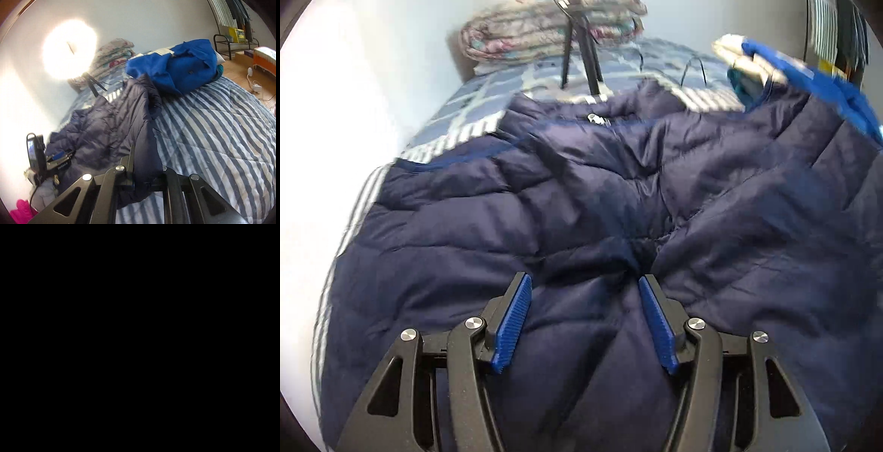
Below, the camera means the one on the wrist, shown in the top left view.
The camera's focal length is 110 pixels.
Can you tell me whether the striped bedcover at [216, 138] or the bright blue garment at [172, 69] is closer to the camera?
The striped bedcover is in front.
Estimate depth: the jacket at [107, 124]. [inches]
I'd say 10.3 inches.
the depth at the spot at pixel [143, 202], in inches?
I'd estimate 5.4 inches.
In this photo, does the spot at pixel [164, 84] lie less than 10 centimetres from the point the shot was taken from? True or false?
false
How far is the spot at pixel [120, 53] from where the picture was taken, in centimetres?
It's about 93.2 centimetres away.
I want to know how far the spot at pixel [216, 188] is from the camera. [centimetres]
It's about 10.4 centimetres away.
